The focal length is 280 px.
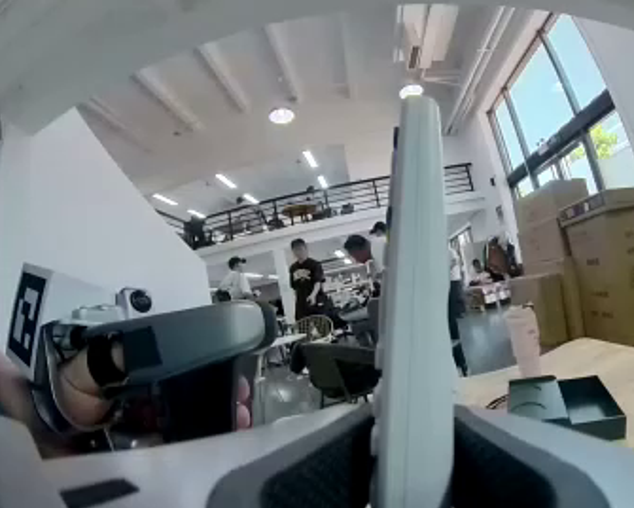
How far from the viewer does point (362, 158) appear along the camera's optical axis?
715.2 centimetres

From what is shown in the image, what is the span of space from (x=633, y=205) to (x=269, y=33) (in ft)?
20.683

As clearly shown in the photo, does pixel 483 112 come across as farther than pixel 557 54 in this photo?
Yes

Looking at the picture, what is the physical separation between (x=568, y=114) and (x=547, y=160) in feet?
3.135

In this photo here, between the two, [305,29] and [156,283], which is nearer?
[156,283]

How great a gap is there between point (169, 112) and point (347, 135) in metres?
4.480

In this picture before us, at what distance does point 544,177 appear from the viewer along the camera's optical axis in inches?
158.81

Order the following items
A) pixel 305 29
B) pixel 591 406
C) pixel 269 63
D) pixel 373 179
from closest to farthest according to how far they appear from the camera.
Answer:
pixel 591 406
pixel 305 29
pixel 269 63
pixel 373 179

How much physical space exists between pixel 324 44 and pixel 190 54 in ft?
9.032

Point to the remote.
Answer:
(415, 313)

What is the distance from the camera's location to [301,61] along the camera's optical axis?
5.895m

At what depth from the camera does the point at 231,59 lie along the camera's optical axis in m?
5.766

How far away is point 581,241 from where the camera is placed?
5.504 feet

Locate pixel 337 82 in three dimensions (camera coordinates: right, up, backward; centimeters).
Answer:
(30.7, 419.5, -655.3)

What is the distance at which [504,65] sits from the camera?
413.0 cm

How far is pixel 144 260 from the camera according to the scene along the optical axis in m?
4.099

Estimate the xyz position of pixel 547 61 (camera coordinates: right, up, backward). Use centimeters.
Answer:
(348.0, 330.7, -313.8)

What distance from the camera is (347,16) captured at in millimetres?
4558
